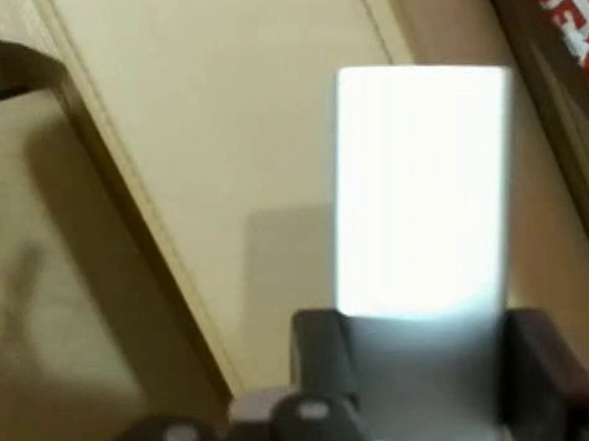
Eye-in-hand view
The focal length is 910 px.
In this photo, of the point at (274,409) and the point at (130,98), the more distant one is the point at (130,98).
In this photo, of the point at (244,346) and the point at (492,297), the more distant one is the point at (244,346).
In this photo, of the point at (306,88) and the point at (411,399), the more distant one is the point at (306,88).
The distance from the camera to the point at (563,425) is 136 millimetres.
